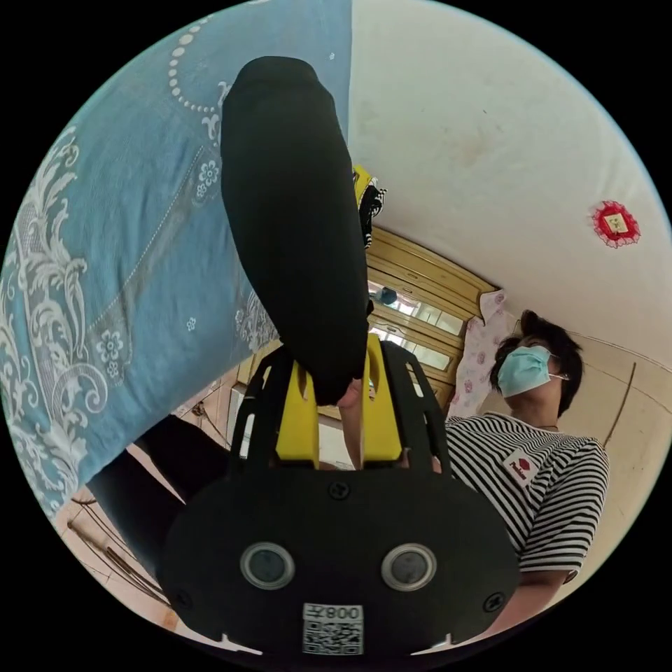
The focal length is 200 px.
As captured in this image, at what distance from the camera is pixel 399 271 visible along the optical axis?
179.2 cm

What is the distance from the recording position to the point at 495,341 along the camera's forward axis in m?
1.91

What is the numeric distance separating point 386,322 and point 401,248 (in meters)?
0.76

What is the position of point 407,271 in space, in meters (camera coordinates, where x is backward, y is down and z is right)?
(-1.797, -0.706, 0.676)

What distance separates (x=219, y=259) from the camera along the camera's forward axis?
12.98 inches

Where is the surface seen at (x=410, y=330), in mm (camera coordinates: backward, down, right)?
(-1929, -133, 729)

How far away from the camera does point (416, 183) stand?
897mm

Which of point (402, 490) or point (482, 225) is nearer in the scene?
point (402, 490)

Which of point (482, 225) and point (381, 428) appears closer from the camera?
point (381, 428)

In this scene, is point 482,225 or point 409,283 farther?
point 409,283

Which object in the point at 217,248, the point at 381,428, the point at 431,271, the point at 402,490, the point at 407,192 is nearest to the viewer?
the point at 402,490

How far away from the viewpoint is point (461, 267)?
180.1 centimetres

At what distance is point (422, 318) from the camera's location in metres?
1.91

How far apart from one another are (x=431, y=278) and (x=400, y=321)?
557 mm

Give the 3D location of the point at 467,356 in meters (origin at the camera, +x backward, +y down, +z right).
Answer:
(-1.915, 0.144, 1.434)

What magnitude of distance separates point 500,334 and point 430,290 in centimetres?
111.5

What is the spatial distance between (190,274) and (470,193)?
1.31 meters

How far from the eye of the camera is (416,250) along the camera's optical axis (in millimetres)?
1764

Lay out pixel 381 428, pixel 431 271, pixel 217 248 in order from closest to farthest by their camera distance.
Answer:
pixel 381 428 < pixel 217 248 < pixel 431 271

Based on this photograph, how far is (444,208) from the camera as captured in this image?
3.362 feet

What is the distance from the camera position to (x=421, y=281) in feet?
5.96

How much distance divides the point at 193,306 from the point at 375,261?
5.677ft

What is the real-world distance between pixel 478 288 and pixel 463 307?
12.52 inches
